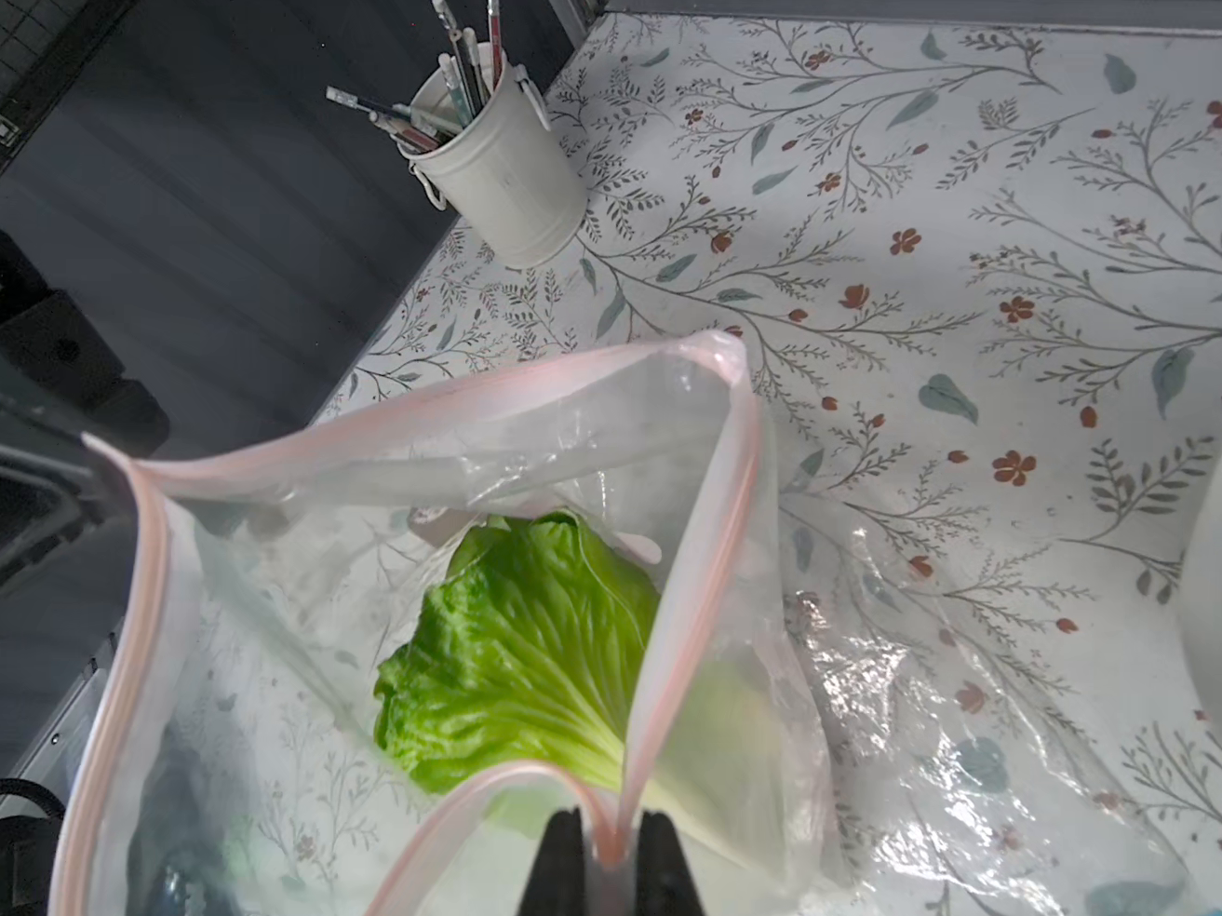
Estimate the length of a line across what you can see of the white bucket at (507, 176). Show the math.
Physical size ~ 10.8 cm
Edges: (468, 125), (574, 235)
Size in pixels = sqrt((574 - 468)**2 + (235 - 125)**2) = 153 px
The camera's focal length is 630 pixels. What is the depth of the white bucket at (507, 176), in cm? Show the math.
Depth = focal length * physical size / size in pixels = 630 * 10.8 / 153 = 44.5 cm
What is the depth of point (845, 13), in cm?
44.8
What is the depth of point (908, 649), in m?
0.284
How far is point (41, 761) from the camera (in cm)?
59.7
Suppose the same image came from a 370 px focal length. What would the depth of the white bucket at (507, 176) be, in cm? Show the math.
Depth = focal length * physical size / size in pixels = 370 * 10.8 / 153 = 26.1 cm
